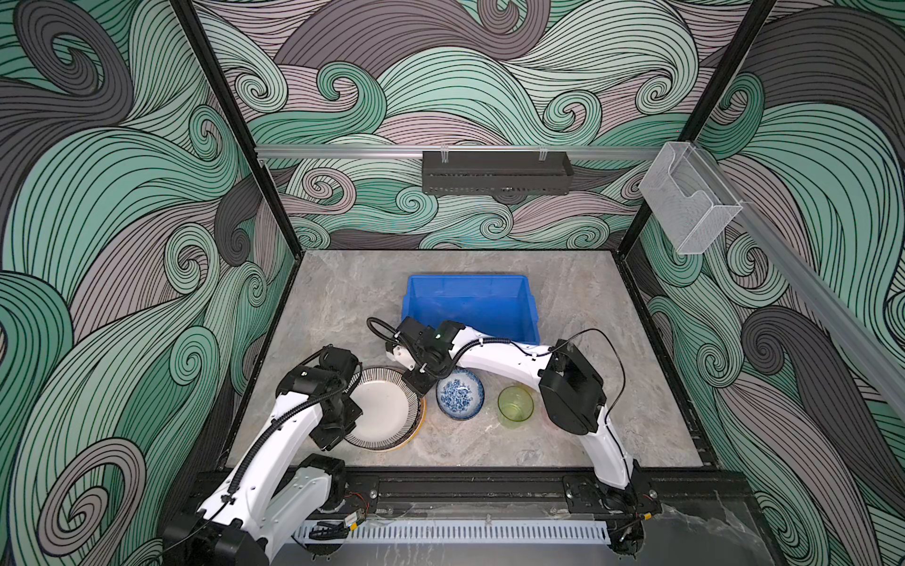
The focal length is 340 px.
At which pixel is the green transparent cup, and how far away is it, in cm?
(515, 404), 87.2 cm
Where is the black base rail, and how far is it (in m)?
(680, 491), 0.761 m
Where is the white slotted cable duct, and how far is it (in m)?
(580, 532), 0.712 m
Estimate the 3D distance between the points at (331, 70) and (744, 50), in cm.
95.0
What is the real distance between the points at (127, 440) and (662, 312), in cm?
133.4
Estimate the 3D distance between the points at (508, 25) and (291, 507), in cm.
101.8
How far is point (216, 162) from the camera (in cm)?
84.3
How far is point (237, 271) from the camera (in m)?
0.930
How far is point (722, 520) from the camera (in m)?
0.712
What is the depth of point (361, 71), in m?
0.824
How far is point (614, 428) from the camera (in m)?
0.847
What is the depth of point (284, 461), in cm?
47.3
